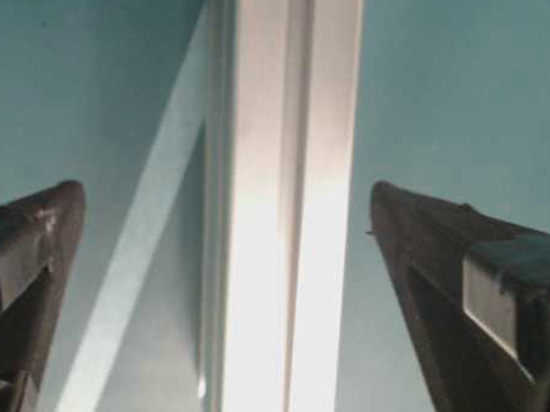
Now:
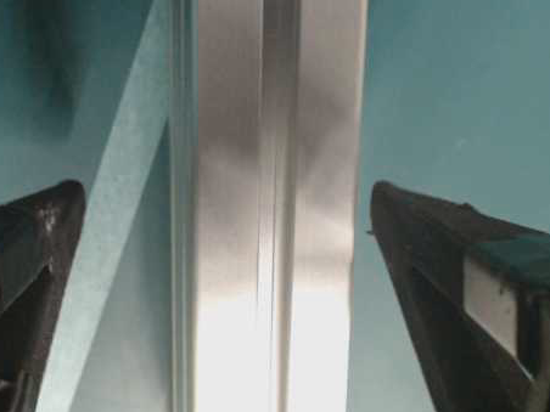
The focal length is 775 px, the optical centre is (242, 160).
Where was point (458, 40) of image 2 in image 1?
[436, 66]
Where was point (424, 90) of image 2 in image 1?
[408, 105]
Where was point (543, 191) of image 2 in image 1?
[502, 187]
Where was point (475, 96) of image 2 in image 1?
[449, 110]
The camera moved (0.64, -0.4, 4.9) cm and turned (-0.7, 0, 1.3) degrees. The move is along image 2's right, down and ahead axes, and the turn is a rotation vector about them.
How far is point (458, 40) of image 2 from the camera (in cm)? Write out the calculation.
In image 1: (436, 66)
Lens distortion: small
Without the rotation = (436, 66) rotated by (0.7, 0, -1.3) degrees = (434, 52)
Shift in x = 434 − 458 = -24 px
Pixels from centre = 434 − 242 = 192 px
Depth = (focal length × move right − pixels from centre × move ahead) ÷ shift = (775 × 0.64 − 192 × 4.9) ÷ (-24) = (496 − 940.8) ÷ (-24) = -444.8 ÷ (-24) = 18.5 cm
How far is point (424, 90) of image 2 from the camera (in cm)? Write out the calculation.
In image 1: (408, 105)
Lens distortion: small
Without the rotation = (408, 105) rotated by (0.7, 0, -1.3) degrees = (407, 92)
Shift in x = 407 − 424 = -17 px
Pixels from centre = 407 − 242 = 165 px
Depth = (focal length × move right − pixels from centre × move ahead) ÷ shift = (775 × 0.64 − 165 × 4.9) ÷ (-17) = (496 − 808.5) ÷ (-17) = -312.5 ÷ (-17) = 18.4 cm
